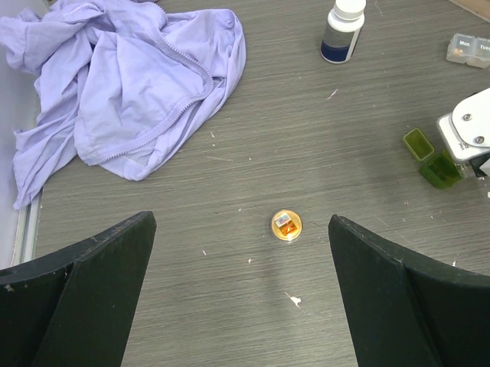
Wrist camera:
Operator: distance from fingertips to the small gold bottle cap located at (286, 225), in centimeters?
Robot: 21.8 cm
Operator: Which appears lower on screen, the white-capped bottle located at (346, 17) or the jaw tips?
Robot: the jaw tips
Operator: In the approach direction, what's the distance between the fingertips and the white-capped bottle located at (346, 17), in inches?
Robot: 13.2 in
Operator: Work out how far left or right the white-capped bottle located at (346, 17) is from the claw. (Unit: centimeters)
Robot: 13.3 cm right
